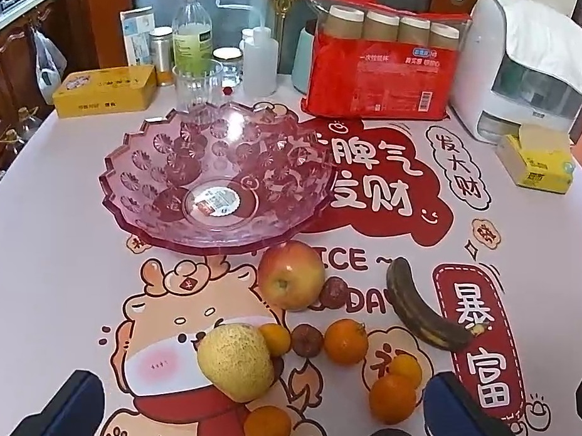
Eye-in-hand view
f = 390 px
Question: If a tool sweeps the bottle @ 193,36 rightward in the camera image, does the bottle @ 193,36 get closer to the red apple?
Answer: yes

Question: To slide the red apple toward the bottle @ 193,36, which way should I push it, right or left, from the camera's view?
Answer: left

Question: If I'm facing the camera, should I look to my right or left of the dark banana to find the yellow pear?
Answer: right

Question: Along the image's horizontal, which way should someone push the dark banana to move it toward the yellow pear, left or right?
Answer: left

